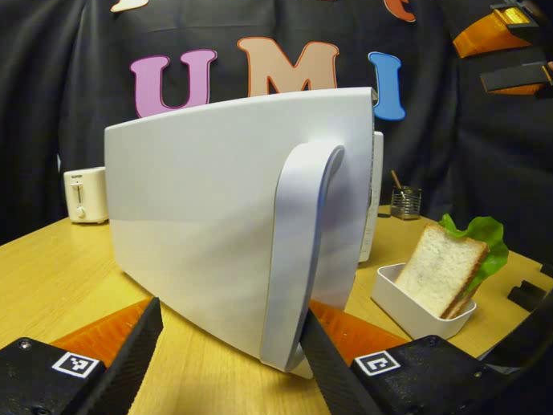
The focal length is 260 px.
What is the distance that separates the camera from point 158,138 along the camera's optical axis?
191 millimetres

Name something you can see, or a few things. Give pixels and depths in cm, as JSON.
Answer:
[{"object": "white toaster", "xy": [86, 195], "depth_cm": 53.7}]

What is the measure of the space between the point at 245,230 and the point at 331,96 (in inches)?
3.91

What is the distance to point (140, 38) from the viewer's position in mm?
631

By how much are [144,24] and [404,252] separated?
113.6 cm

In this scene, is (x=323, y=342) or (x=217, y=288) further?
(x=217, y=288)

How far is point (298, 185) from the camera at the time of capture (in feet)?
0.364

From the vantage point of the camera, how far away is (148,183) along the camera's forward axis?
21.0 cm

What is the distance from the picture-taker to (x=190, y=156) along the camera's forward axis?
0.172 metres

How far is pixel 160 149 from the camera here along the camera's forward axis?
0.627ft

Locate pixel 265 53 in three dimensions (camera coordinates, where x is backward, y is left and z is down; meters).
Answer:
(-0.684, 0.009, -0.554)

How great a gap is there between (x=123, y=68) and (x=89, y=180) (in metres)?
0.500

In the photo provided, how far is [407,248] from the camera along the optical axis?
19.70 inches

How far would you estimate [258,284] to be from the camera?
0.509ft

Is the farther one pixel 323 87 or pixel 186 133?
pixel 323 87

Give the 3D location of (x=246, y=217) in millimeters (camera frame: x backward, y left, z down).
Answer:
(-152, 18, 7)

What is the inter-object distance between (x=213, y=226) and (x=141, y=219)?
4.28 inches

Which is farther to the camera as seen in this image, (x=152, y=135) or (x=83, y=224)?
(x=83, y=224)
